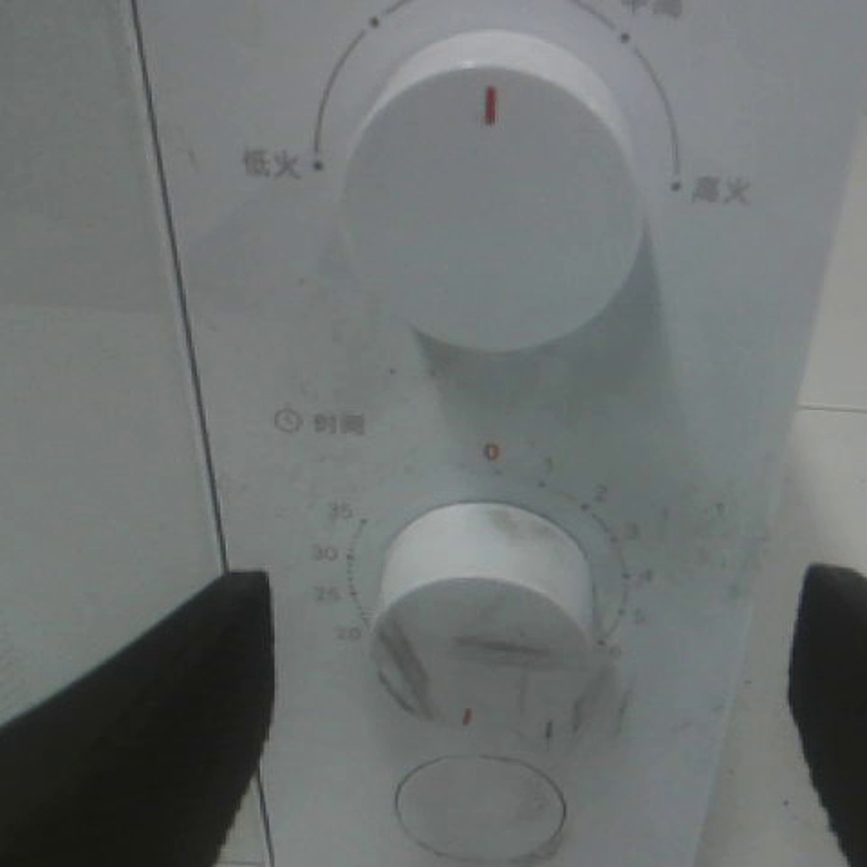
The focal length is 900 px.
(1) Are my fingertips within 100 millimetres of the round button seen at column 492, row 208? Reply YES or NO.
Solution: YES
